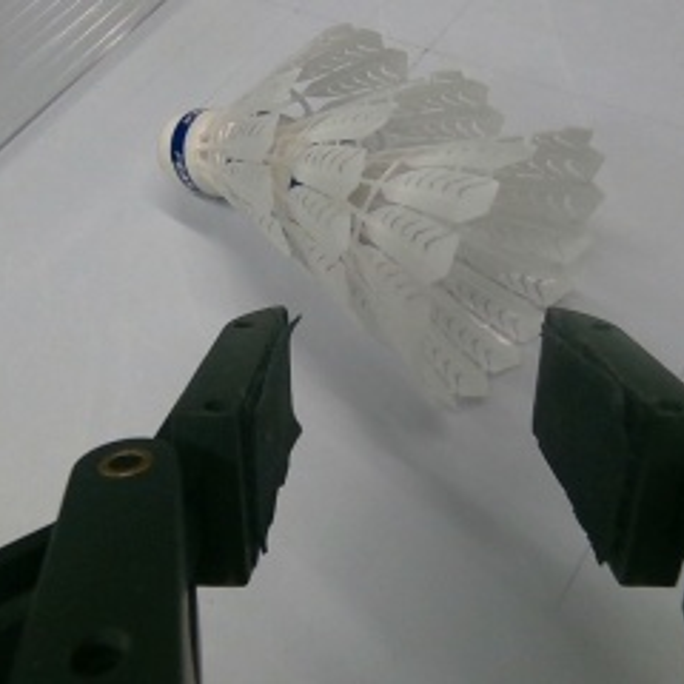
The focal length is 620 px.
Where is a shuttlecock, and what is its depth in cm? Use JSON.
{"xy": [391, 186], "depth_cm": 12.7}
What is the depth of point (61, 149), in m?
0.227
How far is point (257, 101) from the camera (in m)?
0.153
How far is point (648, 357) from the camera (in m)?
0.084
